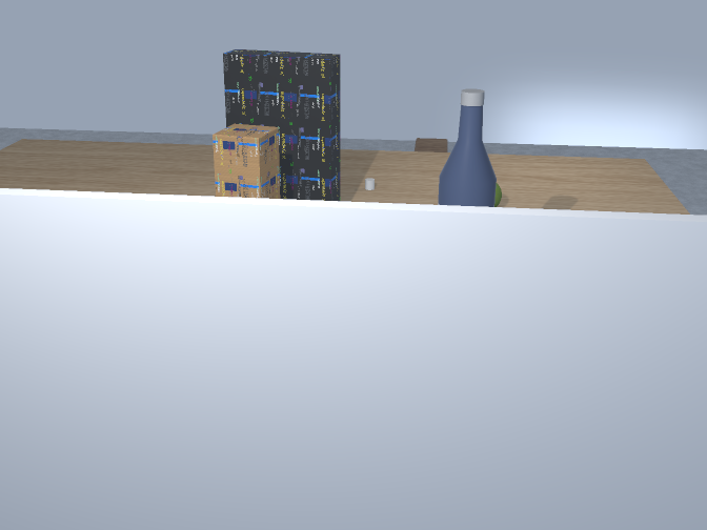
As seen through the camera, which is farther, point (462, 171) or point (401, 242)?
point (462, 171)

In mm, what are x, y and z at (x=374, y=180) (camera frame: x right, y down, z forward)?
(41, -170, 1719)

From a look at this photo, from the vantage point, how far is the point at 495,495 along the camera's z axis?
2.995 feet

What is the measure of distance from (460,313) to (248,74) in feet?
2.478

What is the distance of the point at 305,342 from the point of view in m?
0.867

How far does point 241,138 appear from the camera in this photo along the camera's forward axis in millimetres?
1254

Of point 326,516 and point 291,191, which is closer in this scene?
point 326,516

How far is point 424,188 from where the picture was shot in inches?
68.32

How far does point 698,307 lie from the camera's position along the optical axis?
0.811 m

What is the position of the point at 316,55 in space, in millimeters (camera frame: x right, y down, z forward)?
(-62, -348, 1420)

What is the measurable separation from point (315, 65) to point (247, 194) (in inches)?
10.42

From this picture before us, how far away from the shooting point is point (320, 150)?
57.03 inches

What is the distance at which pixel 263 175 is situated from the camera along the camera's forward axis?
4.199 feet

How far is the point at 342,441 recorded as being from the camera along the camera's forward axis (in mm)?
907

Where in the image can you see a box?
(295,108)

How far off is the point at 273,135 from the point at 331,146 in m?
0.172

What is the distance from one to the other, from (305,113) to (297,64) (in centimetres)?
8.0

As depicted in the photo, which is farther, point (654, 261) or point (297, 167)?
point (297, 167)
